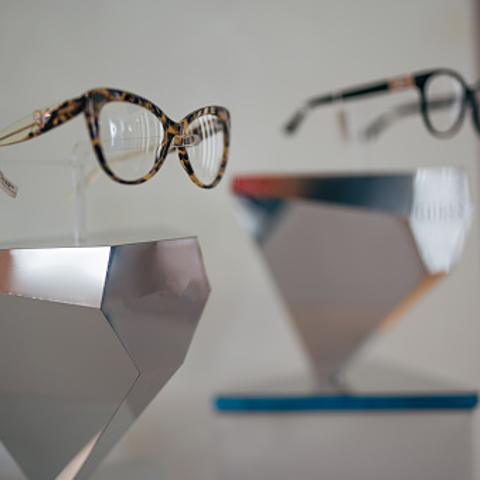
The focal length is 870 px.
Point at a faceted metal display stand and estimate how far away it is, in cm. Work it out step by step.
Pixel: (356, 248)
Endpoints: (276, 279), (469, 206)
Size in the image = sqrt((469 - 276)^2 + (279 - 206)^2) = 206 px
True size: about 13.9 cm
Depth = focal length * true size / size in the image = 870 * 13.9 / 206 = 58.7 cm
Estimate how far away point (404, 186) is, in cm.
58.2
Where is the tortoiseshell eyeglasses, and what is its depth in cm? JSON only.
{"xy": [125, 139], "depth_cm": 43.0}
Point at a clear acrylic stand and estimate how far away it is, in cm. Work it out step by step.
Pixel: (80, 191)
Endpoints: (78, 245), (80, 142)
Size in the image = sqrt((80 - 78)^2 + (245 - 142)^2) = 103 px
True size: about 5.7 cm
Depth = focal length * true size / size in the image = 870 * 5.7 / 103 = 48.1 cm
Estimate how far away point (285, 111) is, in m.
0.704
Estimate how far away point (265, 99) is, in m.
0.698
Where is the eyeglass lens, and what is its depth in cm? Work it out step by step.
Pixel: (129, 139)
Endpoints: (121, 102), (139, 179)
Size in the image = sqrt((139 - 121)^2 + (179 - 102)^2) = 79 px
True size: about 3.9 cm
Depth = focal length * true size / size in the image = 870 * 3.9 / 79 = 42.9 cm
